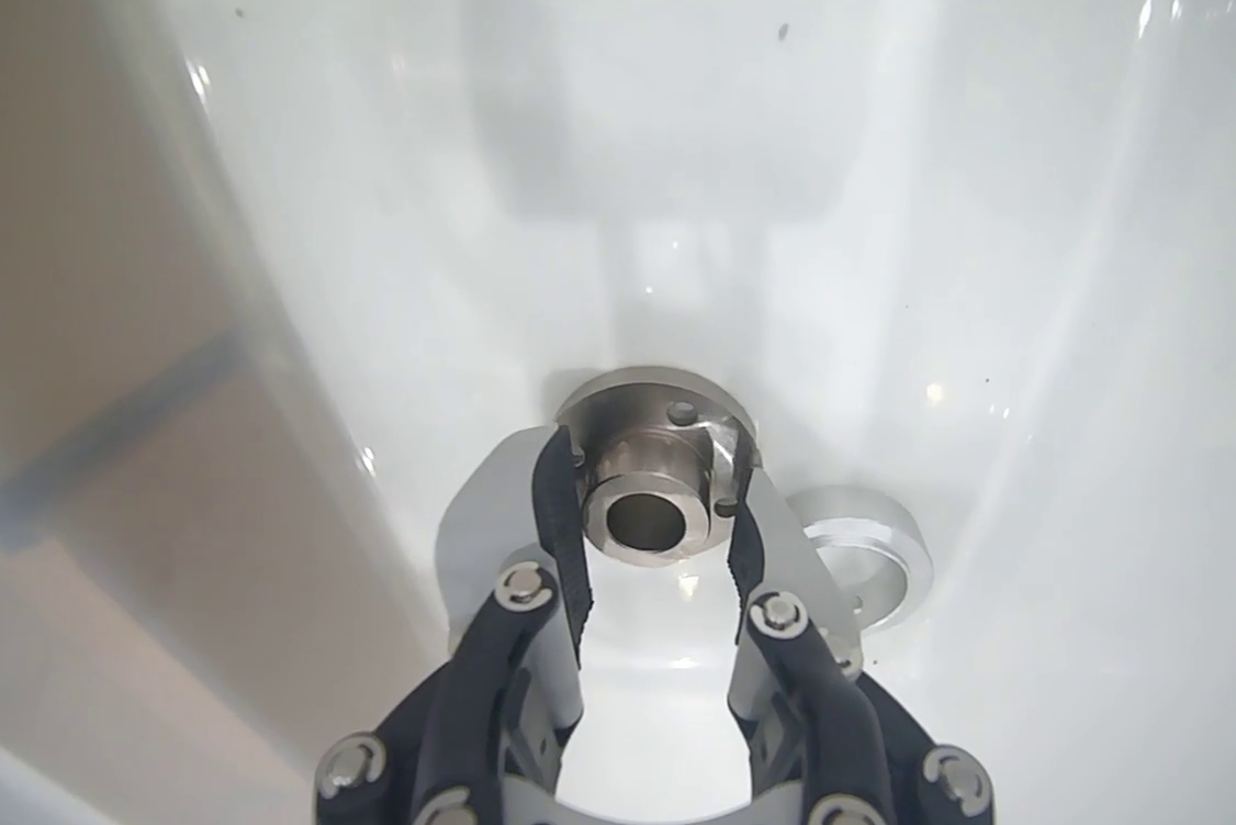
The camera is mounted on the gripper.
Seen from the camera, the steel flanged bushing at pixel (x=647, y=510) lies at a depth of 4.9 in.
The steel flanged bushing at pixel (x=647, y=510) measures 1.6 in across.
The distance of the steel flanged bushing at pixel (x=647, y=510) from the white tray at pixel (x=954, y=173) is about 3.5 in.
